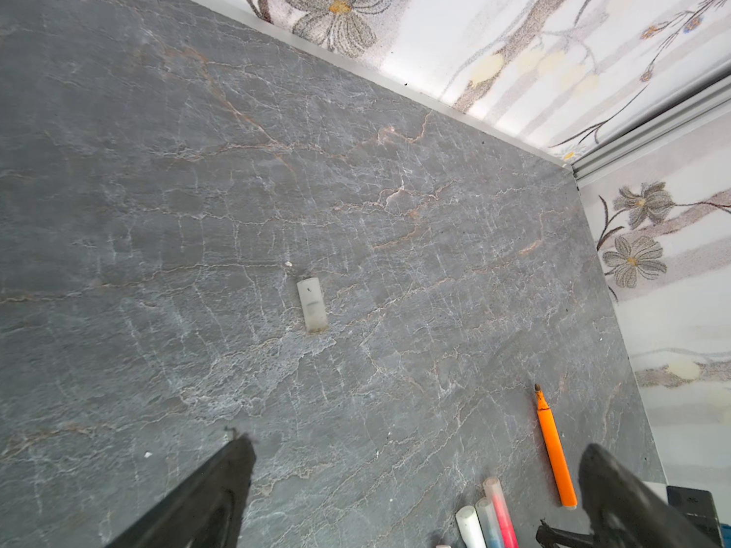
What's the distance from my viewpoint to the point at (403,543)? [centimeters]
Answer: Approx. 23.8 centimeters.
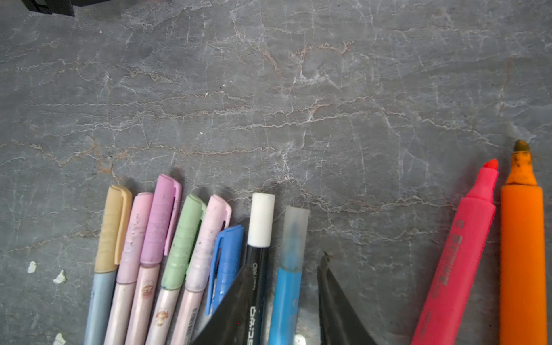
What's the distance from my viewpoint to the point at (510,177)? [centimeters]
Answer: Approx. 11.3 centimeters.
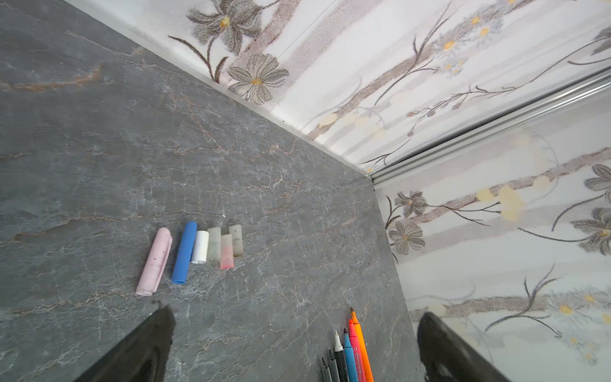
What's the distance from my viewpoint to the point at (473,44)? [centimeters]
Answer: Approx. 48.2 centimeters.
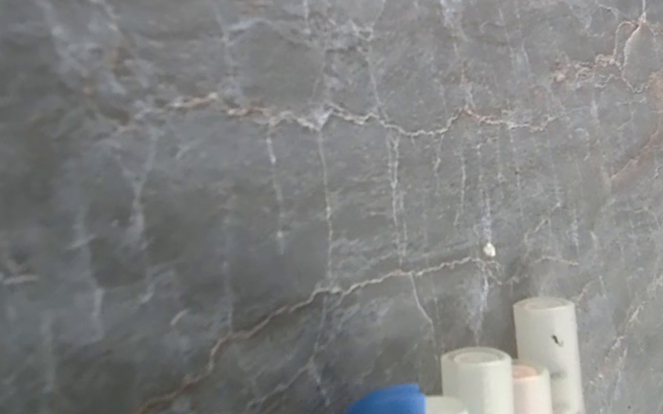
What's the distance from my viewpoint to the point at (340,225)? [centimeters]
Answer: Approx. 10.9 centimeters.
